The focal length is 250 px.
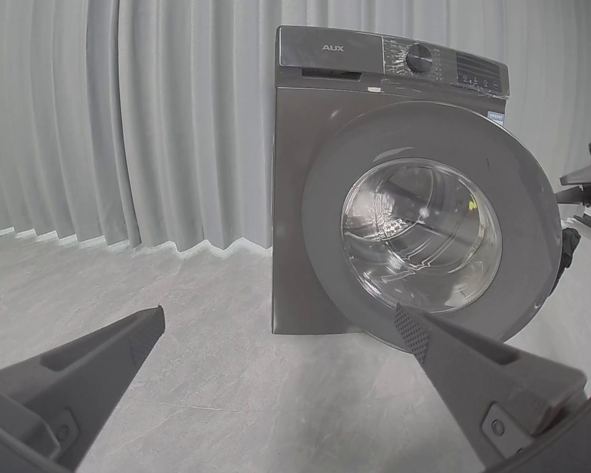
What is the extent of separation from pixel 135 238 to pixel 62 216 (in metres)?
0.480

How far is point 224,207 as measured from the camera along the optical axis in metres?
1.090

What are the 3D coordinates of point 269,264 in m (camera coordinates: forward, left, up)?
(1.120, 0.115, -0.126)

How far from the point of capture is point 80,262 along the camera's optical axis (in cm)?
95.3

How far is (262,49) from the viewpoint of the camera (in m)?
0.766

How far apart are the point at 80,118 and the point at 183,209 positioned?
2.142 ft

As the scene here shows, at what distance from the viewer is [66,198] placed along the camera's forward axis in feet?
3.182

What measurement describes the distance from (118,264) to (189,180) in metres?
0.522

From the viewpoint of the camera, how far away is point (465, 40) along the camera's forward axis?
2.685 feet

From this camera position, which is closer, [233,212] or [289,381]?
[289,381]

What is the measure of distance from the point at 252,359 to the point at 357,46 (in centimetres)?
83.6

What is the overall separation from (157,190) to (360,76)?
99.2cm

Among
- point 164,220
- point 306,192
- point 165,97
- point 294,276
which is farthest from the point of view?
point 164,220

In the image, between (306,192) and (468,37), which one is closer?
(306,192)

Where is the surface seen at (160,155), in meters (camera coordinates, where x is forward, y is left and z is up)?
(0.927, 0.578, 0.329)

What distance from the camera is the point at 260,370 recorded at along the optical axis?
684mm

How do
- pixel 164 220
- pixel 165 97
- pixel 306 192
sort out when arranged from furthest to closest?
1. pixel 164 220
2. pixel 165 97
3. pixel 306 192

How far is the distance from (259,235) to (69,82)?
1.153m

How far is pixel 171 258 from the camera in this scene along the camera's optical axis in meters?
1.090

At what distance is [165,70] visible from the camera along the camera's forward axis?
74.0cm

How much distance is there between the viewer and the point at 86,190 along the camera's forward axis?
3.149 feet

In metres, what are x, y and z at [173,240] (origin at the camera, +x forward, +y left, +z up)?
(1.138, 0.593, -0.033)

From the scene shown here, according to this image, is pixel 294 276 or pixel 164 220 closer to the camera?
pixel 294 276
